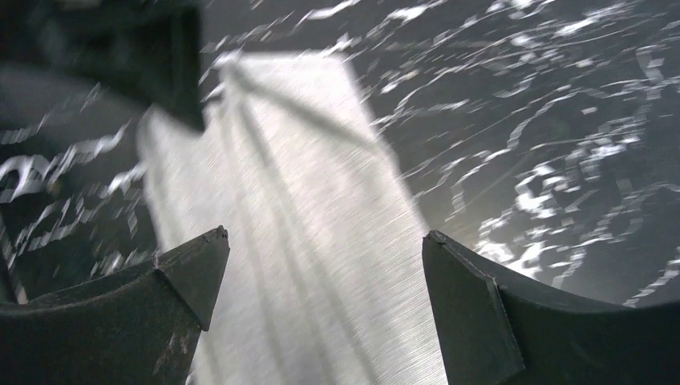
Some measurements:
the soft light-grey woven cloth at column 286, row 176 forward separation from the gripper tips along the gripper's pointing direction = 3.4 in
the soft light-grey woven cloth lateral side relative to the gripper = left
